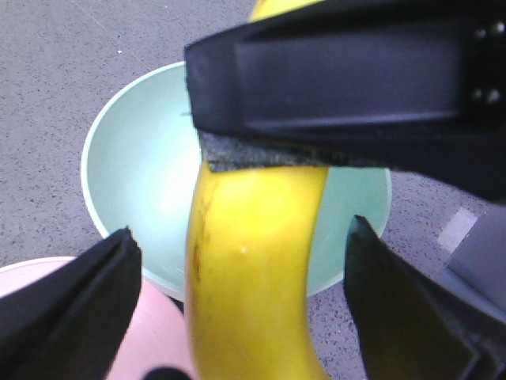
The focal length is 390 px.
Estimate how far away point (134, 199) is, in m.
0.284
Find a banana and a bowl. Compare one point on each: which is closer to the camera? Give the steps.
Banana: pixel (254, 260), depth ≈ 9.7 cm
Bowl: pixel (142, 174), depth ≈ 30.1 cm
Comparison: 9.7 < 30.1
Answer: banana
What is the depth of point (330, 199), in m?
0.295
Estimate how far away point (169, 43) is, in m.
0.470
